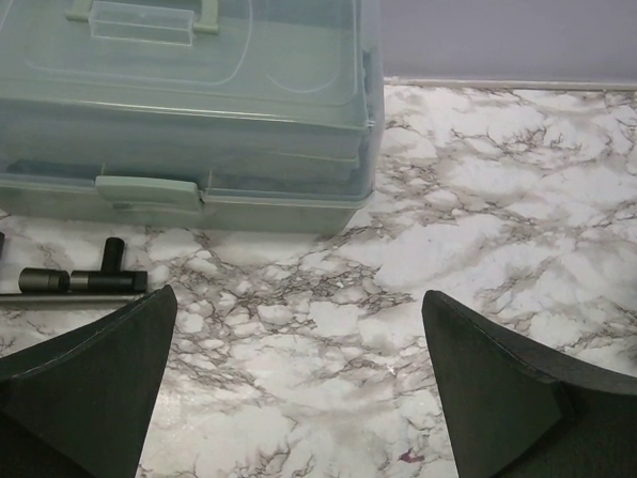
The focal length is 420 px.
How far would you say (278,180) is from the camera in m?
0.406

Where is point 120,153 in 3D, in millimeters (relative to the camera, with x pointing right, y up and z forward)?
(-171, 74, 361)

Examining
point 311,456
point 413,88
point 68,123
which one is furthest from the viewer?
point 413,88

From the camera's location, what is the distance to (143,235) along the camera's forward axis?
0.494 meters

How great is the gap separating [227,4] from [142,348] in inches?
13.24

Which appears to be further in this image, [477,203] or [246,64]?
[477,203]

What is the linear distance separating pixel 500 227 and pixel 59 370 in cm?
55.2

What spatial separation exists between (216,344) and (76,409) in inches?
14.96

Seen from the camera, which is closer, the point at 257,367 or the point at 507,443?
the point at 507,443

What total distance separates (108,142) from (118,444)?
0.303m

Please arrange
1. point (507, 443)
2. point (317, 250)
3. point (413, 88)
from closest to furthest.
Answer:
point (507, 443)
point (317, 250)
point (413, 88)

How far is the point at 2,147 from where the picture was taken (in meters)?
0.356

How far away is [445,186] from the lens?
1.851 feet

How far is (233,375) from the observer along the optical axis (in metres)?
0.443

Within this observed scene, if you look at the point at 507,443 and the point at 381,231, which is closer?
the point at 507,443

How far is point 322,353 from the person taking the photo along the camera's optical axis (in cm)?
46.2

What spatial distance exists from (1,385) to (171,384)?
40.2cm

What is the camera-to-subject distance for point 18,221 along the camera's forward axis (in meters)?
0.483

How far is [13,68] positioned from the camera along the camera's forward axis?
0.313 meters

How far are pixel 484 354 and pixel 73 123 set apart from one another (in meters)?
0.349

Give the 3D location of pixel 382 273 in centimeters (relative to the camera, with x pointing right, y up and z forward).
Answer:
(7.7, -4.1, 50.7)

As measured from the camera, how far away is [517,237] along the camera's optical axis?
54.5 centimetres

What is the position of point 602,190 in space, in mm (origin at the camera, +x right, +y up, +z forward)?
(402, 68, 589)
